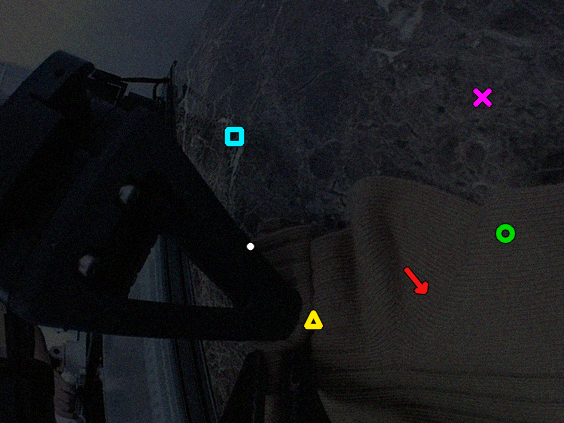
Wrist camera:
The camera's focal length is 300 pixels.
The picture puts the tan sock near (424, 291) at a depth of 7.0 cm.
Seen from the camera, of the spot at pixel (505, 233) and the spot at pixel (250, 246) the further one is the spot at pixel (250, 246).
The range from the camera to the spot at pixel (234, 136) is 19.5 cm.
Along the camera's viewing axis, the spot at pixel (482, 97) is 6.8 cm out.
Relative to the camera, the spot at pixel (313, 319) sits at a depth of 9.8 cm.
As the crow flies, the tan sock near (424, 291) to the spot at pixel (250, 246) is 5.2 cm.
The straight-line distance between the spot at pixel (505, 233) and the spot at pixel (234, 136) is 17.0 cm.
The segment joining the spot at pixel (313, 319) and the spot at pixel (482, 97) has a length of 8.9 cm.
